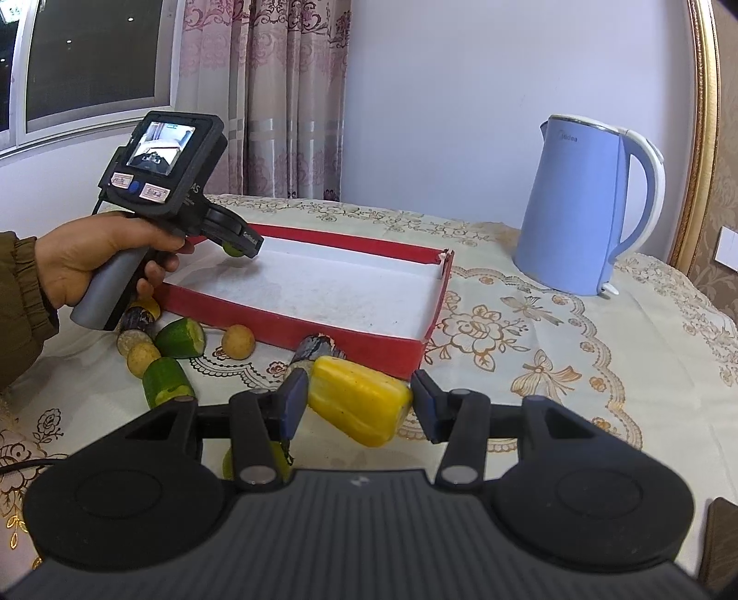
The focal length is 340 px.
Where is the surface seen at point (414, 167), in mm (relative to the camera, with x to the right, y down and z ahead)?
(206, -458, 1198)

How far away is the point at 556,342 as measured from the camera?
29.1 centimetres

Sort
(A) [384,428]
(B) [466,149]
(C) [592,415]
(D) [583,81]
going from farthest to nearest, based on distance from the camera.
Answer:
(B) [466,149] → (D) [583,81] → (C) [592,415] → (A) [384,428]

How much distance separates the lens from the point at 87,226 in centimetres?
18.9

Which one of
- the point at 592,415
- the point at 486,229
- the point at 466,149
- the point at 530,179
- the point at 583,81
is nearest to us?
the point at 592,415

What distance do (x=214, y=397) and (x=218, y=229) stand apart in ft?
0.453

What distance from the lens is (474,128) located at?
99.9cm

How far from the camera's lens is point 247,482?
0.177 ft

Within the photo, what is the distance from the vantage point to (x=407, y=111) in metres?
1.132

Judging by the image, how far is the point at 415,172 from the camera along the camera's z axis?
120.1 cm

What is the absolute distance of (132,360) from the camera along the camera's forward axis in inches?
8.43

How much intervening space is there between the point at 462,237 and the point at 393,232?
11.6cm

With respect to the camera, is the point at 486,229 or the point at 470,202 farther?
the point at 470,202

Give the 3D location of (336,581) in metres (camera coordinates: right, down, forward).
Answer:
(-0.003, 0.038, 0.033)

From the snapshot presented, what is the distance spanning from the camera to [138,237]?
21.5 cm

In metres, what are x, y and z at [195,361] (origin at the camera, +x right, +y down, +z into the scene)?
(-0.130, 0.056, 0.249)

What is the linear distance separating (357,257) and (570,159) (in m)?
0.302

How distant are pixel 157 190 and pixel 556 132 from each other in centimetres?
45.1

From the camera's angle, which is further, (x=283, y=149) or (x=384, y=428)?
(x=283, y=149)

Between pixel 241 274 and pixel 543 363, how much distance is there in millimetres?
328

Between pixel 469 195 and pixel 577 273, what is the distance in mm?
783

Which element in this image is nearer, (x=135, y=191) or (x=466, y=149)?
(x=135, y=191)

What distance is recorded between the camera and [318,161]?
121.1cm
